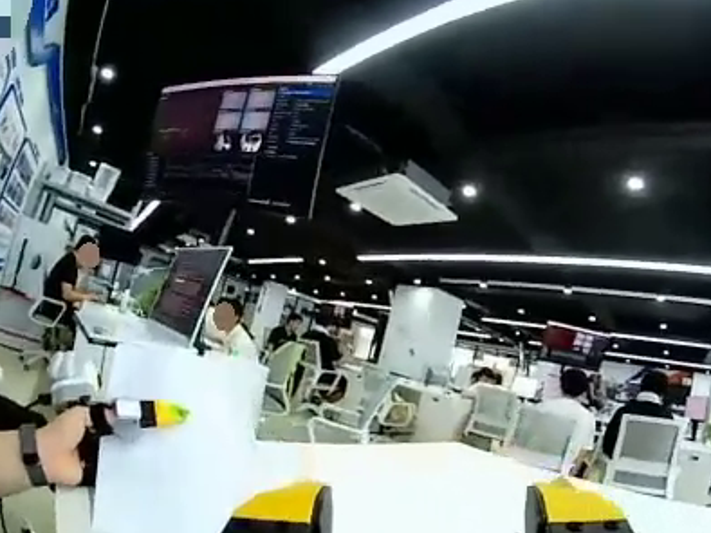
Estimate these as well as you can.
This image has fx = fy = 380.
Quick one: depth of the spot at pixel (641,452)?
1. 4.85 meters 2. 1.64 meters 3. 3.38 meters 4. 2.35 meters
2
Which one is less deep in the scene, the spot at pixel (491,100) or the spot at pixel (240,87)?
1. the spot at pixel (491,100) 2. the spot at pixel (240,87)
2
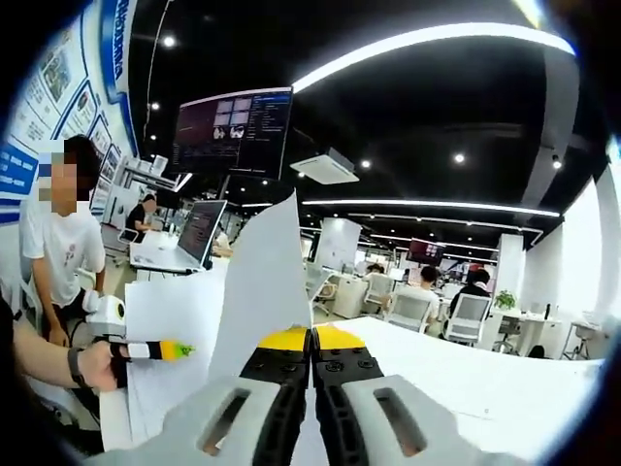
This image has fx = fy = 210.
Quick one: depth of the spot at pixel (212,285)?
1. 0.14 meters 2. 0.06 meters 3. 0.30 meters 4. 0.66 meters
3
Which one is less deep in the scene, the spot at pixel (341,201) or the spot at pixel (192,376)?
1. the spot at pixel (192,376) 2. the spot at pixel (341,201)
1
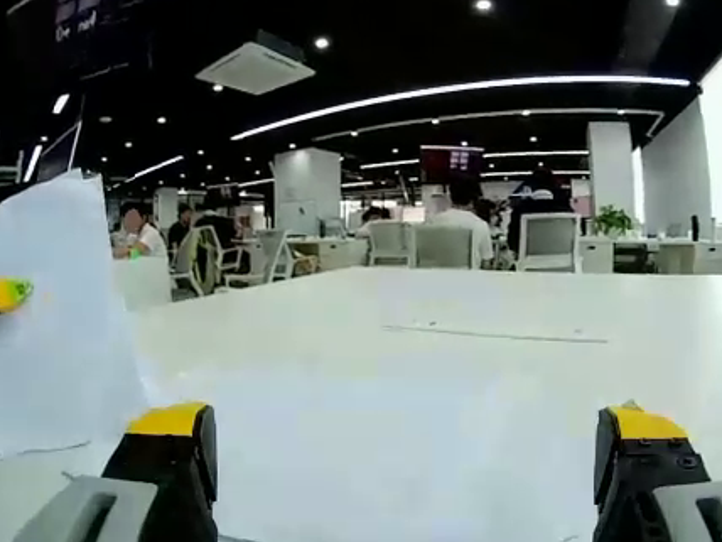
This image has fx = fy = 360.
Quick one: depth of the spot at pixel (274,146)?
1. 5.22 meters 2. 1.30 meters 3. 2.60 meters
1
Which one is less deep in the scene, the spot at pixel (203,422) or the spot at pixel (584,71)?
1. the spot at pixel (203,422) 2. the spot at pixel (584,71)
1
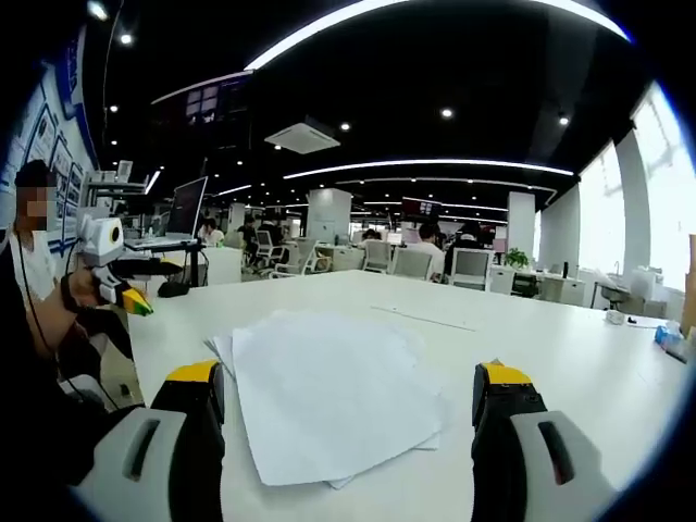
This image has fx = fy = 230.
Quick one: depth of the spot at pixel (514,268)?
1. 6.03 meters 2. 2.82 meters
2
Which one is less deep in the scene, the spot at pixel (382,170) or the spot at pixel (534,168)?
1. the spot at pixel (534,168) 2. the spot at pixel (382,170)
1
